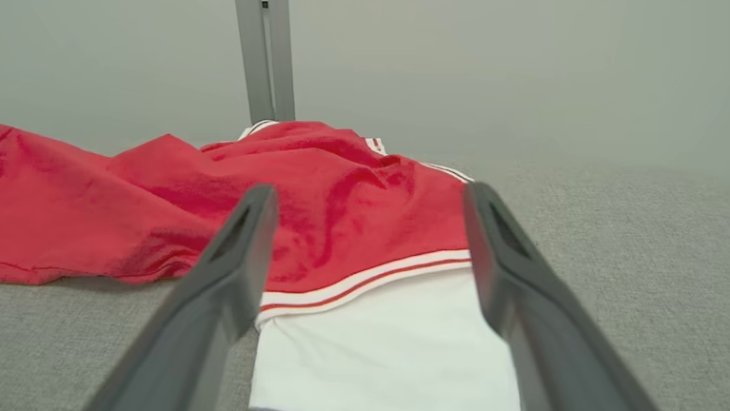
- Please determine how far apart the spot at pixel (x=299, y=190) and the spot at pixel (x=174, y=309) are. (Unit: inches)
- About 9.3 inches.
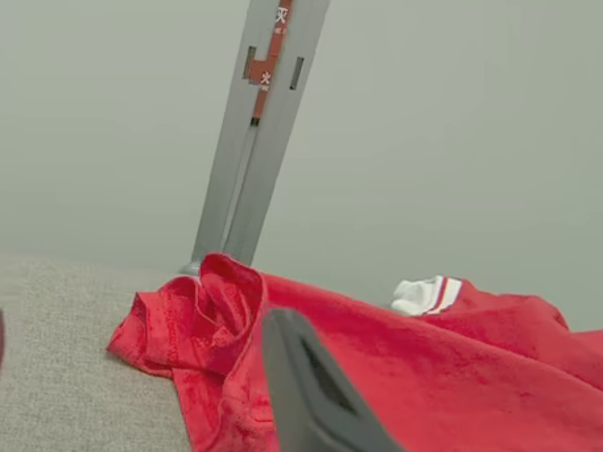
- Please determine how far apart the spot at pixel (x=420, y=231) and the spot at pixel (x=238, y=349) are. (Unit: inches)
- About 22.9 inches.
